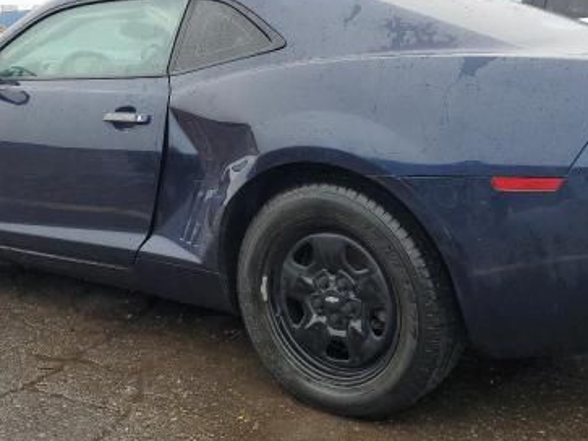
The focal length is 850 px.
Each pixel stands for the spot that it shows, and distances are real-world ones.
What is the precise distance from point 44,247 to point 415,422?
1.74 m

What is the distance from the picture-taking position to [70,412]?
2.81 metres

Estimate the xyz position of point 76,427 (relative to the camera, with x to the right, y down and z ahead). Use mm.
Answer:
(-693, 660, 2701)

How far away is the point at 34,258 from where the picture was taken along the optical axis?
362 centimetres

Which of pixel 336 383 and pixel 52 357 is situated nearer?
pixel 336 383

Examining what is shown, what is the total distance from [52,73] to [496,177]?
2040 millimetres

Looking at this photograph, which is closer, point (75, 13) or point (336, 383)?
point (336, 383)

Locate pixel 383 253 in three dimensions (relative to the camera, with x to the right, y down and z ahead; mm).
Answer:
(260, 97, 2457)

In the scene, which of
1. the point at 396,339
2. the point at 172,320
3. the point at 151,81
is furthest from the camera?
the point at 172,320

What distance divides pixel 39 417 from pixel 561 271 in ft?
5.64

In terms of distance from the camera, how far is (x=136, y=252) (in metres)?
3.12

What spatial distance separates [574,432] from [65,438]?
157 centimetres

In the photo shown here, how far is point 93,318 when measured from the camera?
376 cm

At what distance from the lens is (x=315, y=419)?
2.69 meters

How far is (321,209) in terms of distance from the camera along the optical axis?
2553 millimetres

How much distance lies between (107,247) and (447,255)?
1439mm

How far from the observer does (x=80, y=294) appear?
411cm

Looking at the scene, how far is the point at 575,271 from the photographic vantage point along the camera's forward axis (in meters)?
2.19

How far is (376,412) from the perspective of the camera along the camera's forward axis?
2589 millimetres

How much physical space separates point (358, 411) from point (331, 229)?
57 cm

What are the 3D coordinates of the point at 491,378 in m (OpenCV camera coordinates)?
(0.69, 0.55, 2.93)

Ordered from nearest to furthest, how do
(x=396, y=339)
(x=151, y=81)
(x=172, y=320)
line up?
(x=396, y=339) < (x=151, y=81) < (x=172, y=320)
